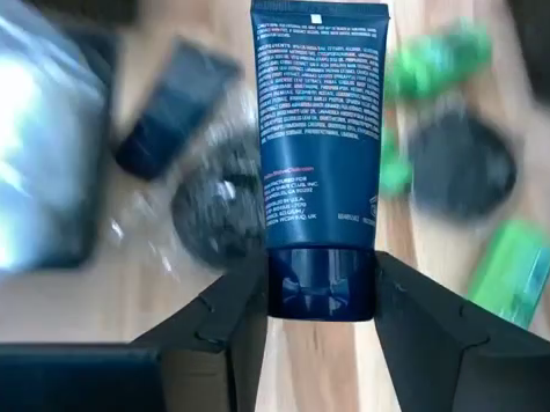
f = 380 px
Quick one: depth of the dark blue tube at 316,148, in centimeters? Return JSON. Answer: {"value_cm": 9.6}
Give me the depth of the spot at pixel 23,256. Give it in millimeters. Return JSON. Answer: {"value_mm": 128}
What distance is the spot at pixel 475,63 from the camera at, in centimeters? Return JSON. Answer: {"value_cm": 26.8}
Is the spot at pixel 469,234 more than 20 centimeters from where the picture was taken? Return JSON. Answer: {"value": true}
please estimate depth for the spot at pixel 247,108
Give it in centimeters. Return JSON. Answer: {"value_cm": 23.6}
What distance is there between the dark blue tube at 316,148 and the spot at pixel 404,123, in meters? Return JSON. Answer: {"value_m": 0.188}
